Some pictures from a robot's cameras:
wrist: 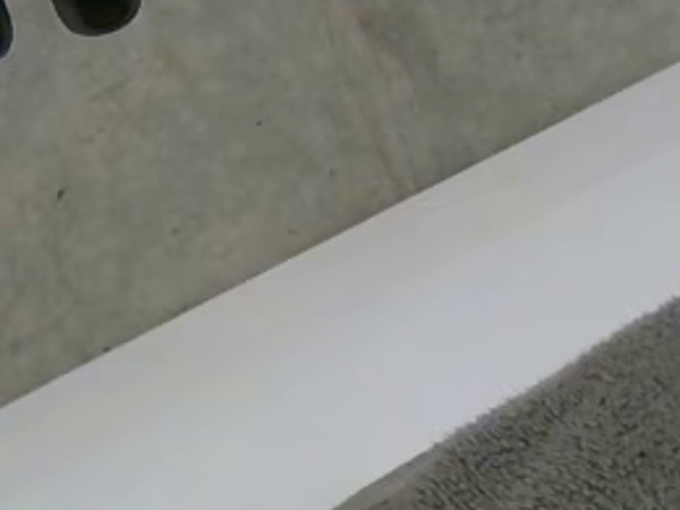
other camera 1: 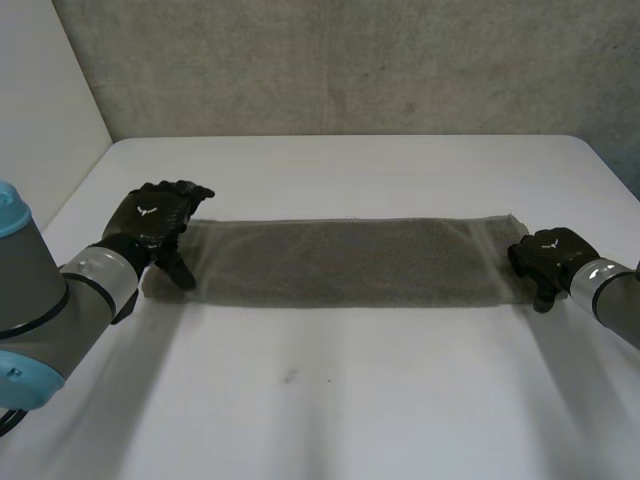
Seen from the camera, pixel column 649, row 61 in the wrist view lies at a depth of 750 millimetres.
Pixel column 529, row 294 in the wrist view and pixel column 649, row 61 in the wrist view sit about 357 millimetres from each other.
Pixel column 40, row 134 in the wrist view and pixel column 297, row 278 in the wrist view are 173 millimetres apart.
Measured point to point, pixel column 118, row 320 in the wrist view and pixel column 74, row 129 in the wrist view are 119 millimetres apart.
